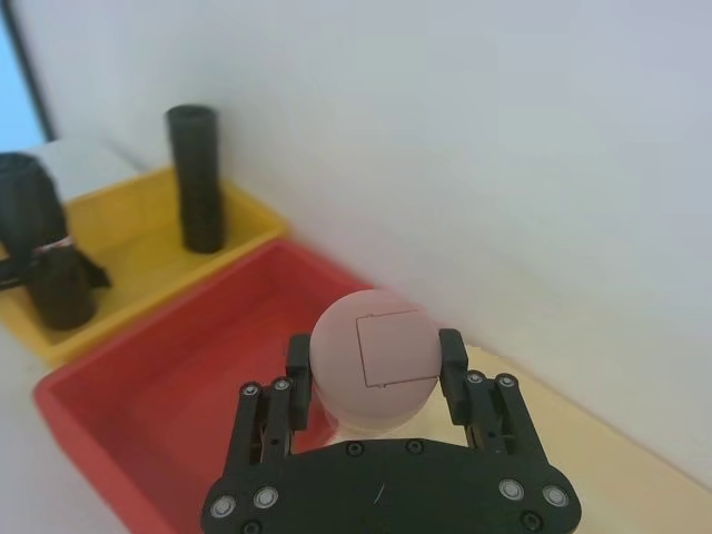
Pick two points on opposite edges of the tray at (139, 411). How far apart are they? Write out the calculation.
Physical size ≈ 23.7 cm
Edge pixels: (97, 489), (266, 245)
Size in the image = sqrt((266 - 97)^2 + (489 - 245)^2) = 297 px
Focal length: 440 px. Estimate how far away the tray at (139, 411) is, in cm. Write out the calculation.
Depth = focal length * physical size / size in the image = 440 * 23.7 / 297 = 35.1 cm
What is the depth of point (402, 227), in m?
0.365
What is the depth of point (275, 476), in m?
0.108
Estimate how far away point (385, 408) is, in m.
0.155
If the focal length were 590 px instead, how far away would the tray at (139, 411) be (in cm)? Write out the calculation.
Depth = focal length * physical size / size in the image = 590 * 23.7 / 297 = 47.1 cm
